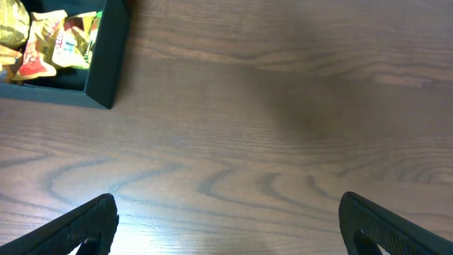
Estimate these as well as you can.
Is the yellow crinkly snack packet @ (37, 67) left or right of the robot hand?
left
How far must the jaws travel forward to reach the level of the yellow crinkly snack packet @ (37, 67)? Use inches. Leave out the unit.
10
